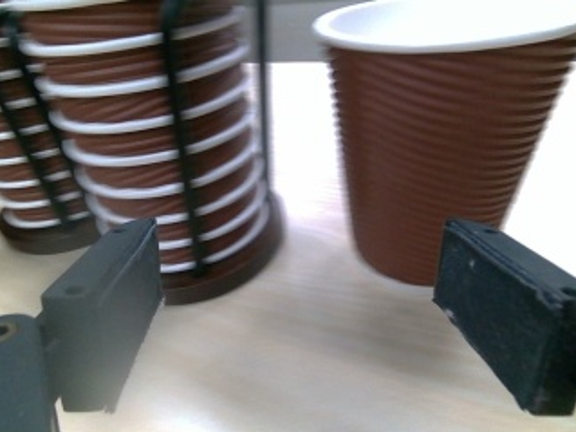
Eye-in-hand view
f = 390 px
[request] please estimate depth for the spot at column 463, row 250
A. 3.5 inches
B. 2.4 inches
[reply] A.
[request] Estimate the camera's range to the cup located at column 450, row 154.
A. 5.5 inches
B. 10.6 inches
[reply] A.
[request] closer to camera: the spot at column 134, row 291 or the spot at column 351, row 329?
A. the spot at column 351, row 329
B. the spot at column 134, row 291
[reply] B.
